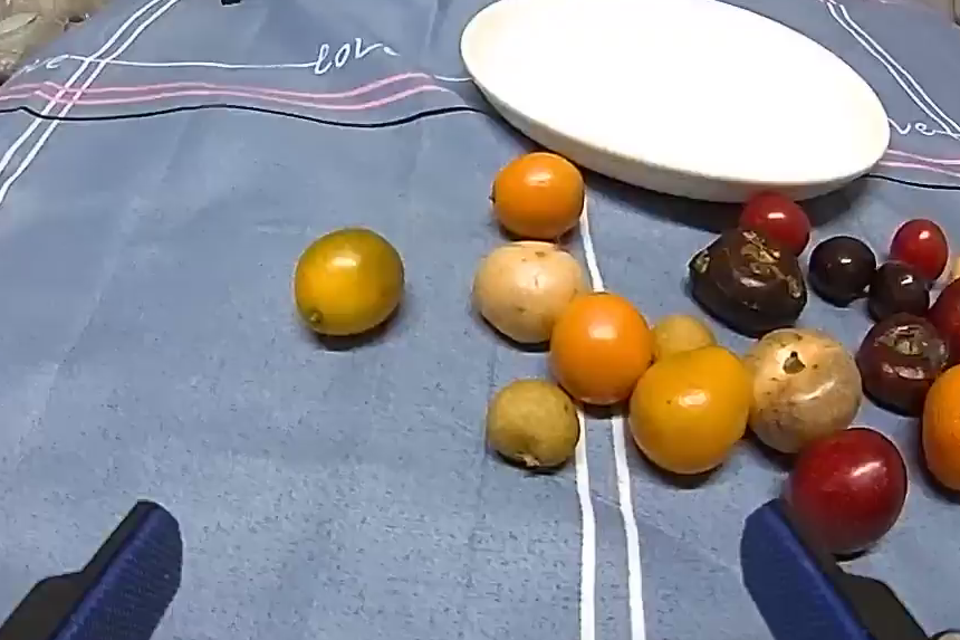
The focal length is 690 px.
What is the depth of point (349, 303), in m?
0.233
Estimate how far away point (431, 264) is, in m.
0.281
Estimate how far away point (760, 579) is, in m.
0.098
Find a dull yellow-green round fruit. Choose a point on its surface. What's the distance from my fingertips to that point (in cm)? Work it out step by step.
Where the fingertips would meet: at (456, 488), depth ≈ 13.1 cm
Dull yellow-green round fruit: at (529, 424), depth ≈ 20.2 cm
Forward = object depth − fingertip depth = 20.2 − 13.1 = 7.1 cm
Right of the fingertips ≈ 2.2 cm
Down from the fingertips ≈ 0.0 cm
Distance = √(forward² + right² + down²) = √(7.1² + 2.2² + 0.0²) = 7.4 cm
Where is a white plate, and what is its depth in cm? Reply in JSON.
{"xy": [666, 92], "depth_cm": 39.1}
